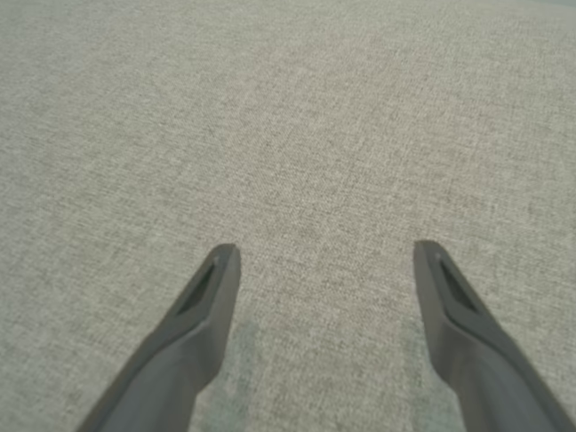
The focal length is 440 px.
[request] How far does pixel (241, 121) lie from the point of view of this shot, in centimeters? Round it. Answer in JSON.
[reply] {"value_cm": 19}
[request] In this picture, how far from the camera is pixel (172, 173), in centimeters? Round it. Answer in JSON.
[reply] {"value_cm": 17}
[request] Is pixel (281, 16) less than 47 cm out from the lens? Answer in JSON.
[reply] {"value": true}
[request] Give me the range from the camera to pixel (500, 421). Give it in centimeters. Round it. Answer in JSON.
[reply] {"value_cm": 7}
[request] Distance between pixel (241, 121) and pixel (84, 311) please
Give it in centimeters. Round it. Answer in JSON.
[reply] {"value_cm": 10}
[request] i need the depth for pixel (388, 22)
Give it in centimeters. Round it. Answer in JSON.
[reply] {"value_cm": 25}
